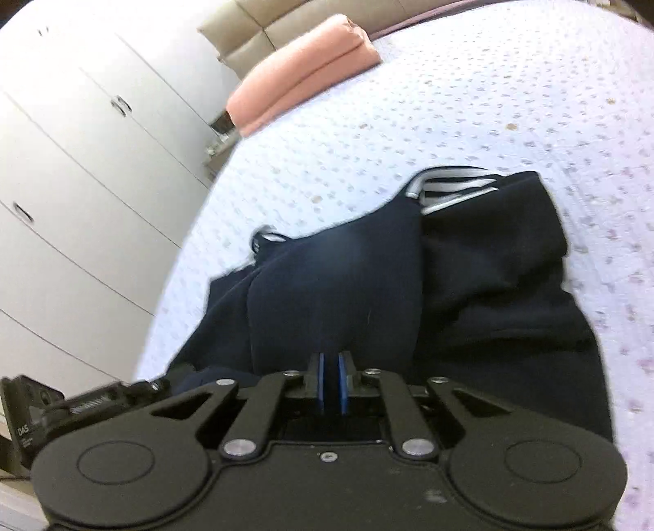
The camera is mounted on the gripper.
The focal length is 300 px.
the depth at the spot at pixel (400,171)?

450 millimeters

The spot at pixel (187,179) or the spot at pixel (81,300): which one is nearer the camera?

the spot at pixel (81,300)

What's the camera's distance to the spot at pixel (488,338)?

214 millimeters

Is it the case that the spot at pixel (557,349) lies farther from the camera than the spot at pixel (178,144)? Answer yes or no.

no

